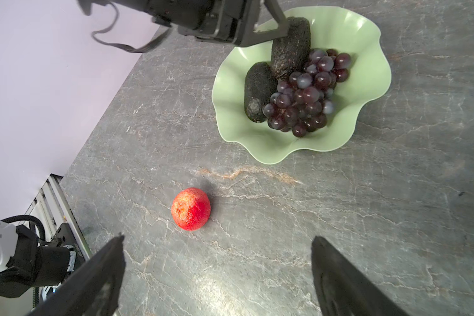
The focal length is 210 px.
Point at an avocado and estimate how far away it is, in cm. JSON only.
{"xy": [261, 83], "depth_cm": 32.1}
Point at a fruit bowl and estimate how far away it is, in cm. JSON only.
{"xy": [342, 30], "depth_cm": 28.5}
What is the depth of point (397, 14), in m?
0.306
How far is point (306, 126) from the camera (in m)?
0.284
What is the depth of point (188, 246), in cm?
32.5
